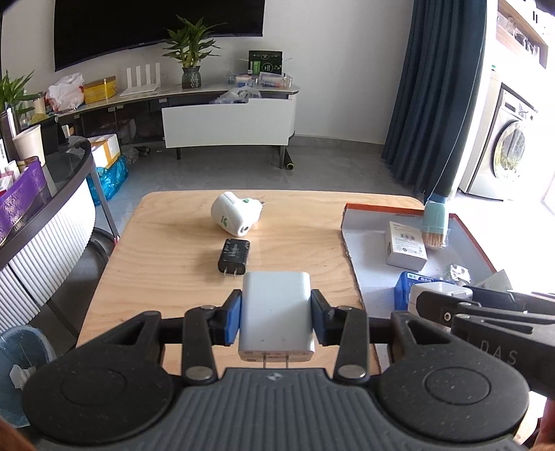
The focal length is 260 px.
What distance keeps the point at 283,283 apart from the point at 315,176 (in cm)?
130.4

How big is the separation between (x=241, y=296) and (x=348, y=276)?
232mm

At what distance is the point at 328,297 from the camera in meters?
0.31

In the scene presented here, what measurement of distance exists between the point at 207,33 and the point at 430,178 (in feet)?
4.61

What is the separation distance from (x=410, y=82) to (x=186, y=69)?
1272 mm

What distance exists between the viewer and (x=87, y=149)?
20.44 inches

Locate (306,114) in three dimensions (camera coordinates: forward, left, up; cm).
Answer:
(156.7, -19.2, 81.3)

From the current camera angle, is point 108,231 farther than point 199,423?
Yes

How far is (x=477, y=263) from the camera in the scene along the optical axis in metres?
0.33

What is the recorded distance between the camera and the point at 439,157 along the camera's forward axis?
1.07m

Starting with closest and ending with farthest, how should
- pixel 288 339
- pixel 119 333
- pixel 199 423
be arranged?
pixel 199 423, pixel 119 333, pixel 288 339

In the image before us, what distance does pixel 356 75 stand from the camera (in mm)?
1365

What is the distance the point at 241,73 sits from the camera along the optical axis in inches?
51.67

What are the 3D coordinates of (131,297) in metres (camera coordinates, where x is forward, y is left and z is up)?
(0.285, 0.185, -0.076)

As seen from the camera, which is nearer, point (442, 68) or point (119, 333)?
point (119, 333)

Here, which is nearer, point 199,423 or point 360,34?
point 199,423

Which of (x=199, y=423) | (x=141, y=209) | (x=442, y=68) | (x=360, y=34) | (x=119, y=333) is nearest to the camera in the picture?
(x=199, y=423)

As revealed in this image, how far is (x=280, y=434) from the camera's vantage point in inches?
1.61

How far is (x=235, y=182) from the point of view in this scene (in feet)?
4.19

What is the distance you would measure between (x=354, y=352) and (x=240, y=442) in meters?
0.04

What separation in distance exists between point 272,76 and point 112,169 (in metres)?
0.97

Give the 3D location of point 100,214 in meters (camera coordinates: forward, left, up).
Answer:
(1.011, 0.832, 0.111)

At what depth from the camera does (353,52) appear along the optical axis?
49.42 inches
